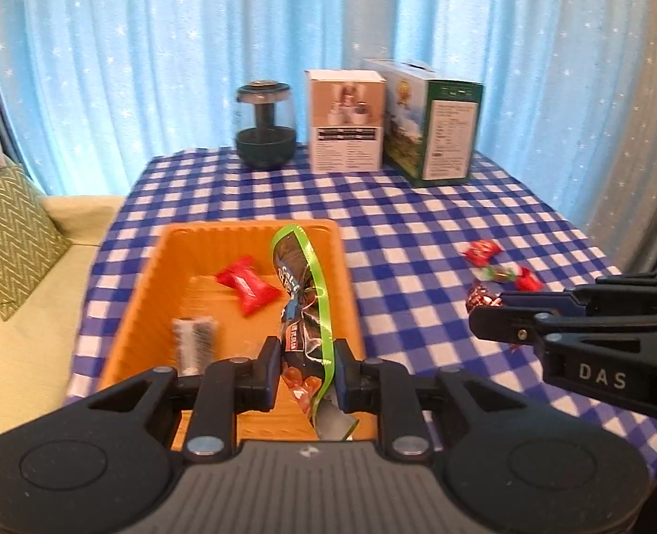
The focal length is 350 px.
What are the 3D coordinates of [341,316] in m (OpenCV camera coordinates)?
(0.012, 0.043, 0.309)

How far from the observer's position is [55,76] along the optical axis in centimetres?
74.0

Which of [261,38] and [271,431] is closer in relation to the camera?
[271,431]

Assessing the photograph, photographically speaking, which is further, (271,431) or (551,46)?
(551,46)

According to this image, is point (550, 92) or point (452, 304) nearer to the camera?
point (452, 304)

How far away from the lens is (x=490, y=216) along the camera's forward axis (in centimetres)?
55.0

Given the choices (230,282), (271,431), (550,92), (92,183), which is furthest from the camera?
(92,183)

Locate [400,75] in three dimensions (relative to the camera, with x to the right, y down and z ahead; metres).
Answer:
(0.132, -0.342, 0.552)

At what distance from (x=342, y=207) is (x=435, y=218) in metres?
0.150

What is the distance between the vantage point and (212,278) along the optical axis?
0.416 m

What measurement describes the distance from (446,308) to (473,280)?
0.227 feet

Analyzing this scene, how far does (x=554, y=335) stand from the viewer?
11.4 centimetres

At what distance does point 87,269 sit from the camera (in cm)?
89.3

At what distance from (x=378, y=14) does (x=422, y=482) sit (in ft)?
2.729

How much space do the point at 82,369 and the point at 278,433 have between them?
0.734 feet

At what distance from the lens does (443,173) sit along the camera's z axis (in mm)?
605

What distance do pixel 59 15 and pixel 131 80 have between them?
396 mm

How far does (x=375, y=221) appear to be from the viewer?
1.713 feet

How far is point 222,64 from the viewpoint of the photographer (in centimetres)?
76.5

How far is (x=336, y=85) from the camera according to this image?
0.545 meters

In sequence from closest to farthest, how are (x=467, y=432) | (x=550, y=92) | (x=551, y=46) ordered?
(x=467, y=432) < (x=551, y=46) < (x=550, y=92)

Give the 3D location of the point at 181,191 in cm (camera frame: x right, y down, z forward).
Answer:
(-26.4, -13.6, 58.1)

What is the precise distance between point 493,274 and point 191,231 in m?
0.386
